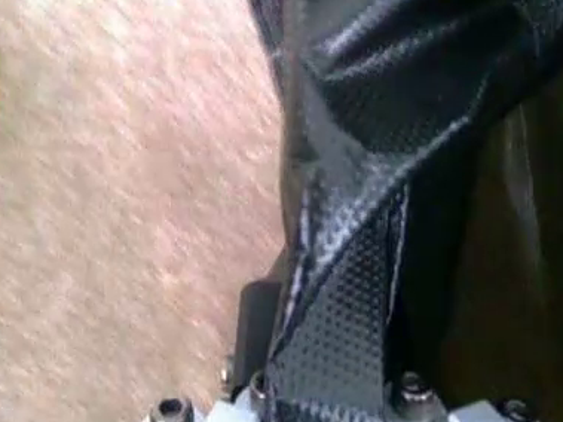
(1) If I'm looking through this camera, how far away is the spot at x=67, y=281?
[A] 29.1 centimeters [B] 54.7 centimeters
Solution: A
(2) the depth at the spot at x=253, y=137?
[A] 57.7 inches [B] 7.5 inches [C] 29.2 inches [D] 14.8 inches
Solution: D
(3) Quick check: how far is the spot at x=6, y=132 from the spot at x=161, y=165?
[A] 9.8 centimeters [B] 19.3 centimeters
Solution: A
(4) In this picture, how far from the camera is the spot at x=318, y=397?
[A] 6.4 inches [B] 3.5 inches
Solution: B
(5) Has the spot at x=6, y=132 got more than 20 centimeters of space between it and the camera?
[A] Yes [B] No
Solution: A
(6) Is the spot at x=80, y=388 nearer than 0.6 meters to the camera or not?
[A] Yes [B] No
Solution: A
